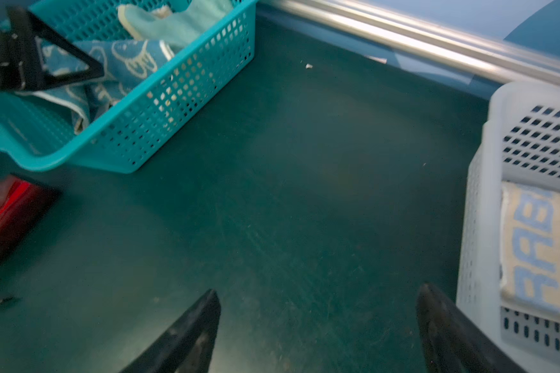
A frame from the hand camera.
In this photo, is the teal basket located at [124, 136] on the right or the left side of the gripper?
left
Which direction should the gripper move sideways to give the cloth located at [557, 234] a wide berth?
left
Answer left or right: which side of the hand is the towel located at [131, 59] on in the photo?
left
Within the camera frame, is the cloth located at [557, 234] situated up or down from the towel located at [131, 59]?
down
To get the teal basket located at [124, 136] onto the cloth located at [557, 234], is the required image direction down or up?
down
